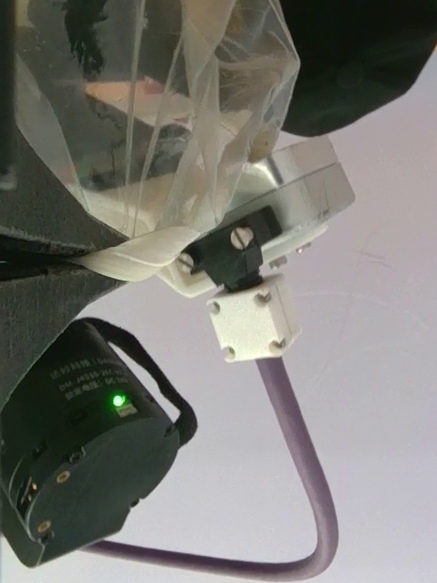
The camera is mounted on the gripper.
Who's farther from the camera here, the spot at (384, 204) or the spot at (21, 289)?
spot at (384, 204)

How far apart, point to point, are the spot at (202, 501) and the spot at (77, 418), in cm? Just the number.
62.9

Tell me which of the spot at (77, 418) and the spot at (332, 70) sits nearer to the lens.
spot at (77, 418)

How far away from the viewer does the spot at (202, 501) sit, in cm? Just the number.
77.1

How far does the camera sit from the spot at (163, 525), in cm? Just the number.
78.9

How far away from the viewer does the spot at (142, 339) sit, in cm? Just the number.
79.0

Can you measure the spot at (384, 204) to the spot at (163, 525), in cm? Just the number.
48.4

